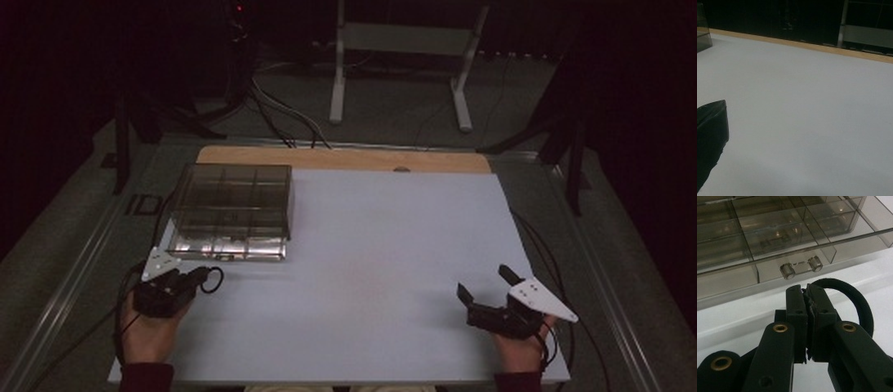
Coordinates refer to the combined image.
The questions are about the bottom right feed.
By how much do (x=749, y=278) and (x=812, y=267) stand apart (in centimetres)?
5.3

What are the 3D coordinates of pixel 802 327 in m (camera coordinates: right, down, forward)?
(0.003, 0.015, 0.079)

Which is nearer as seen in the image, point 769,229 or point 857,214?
point 769,229

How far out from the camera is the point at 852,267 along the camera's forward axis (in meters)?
0.22

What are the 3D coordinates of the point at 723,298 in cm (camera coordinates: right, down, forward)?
(-7.4, 0.5, 17.9)

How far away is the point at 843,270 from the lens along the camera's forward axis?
21.4 cm

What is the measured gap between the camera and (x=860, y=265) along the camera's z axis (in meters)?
0.22

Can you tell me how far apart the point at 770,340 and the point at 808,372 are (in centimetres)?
9.9

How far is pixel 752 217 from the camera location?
17.2cm

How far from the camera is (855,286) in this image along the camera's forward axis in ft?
0.66

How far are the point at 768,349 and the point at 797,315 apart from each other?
0.074 ft

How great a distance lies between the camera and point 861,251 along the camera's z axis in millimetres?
177

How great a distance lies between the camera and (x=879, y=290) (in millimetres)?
203

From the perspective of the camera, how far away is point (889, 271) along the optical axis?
8.68 inches

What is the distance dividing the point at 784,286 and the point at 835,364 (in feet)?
0.41

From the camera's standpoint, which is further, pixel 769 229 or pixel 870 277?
pixel 870 277

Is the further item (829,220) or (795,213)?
(829,220)
